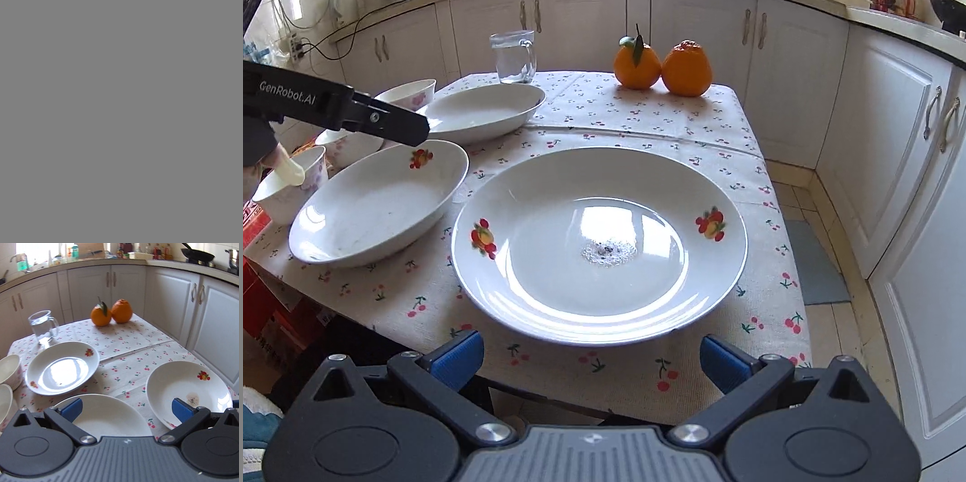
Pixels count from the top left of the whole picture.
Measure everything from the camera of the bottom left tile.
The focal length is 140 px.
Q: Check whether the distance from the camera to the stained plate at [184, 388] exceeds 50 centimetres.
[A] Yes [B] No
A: B
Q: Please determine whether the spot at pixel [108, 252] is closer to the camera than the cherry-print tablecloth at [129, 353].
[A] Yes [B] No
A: B
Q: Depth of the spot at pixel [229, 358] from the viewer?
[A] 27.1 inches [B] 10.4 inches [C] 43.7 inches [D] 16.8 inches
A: A
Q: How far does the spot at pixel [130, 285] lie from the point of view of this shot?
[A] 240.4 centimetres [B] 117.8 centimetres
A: B
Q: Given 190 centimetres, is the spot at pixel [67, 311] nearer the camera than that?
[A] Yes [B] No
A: A
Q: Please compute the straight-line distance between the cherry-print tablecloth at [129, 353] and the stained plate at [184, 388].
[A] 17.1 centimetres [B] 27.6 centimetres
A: A
